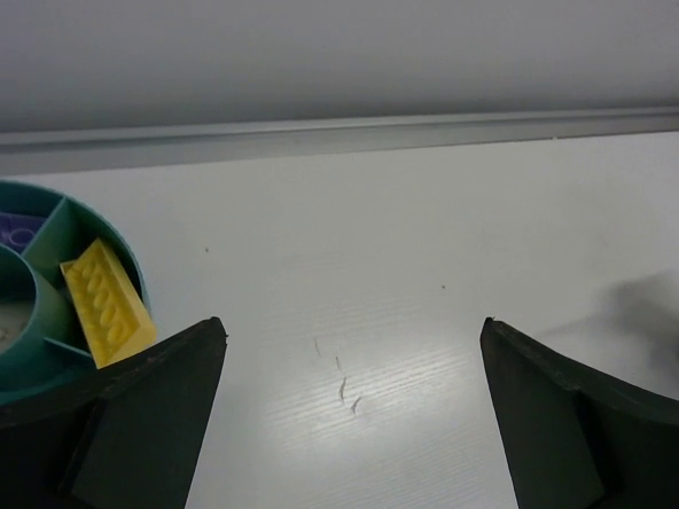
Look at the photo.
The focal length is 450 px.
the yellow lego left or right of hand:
left
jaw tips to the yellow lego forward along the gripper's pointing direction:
0.05 meters
